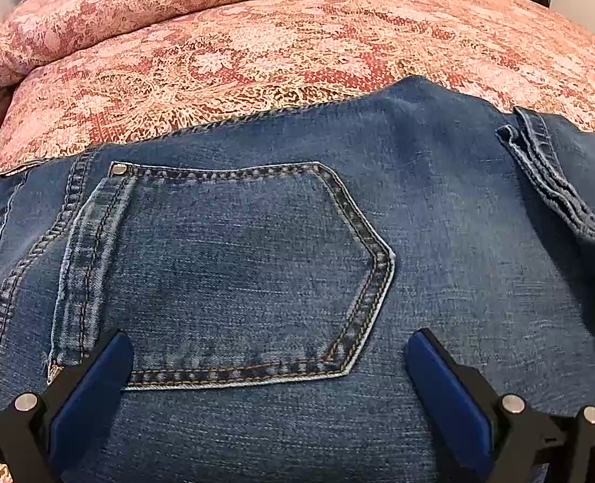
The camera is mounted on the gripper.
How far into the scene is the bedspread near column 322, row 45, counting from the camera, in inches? About 12.7 in
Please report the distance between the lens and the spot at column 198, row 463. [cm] About 8.2 cm
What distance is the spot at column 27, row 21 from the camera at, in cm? About 38.0 cm
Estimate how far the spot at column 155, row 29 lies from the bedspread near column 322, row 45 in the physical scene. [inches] About 13.9 in
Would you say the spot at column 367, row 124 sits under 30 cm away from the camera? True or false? True
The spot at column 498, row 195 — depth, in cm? About 16.1 cm
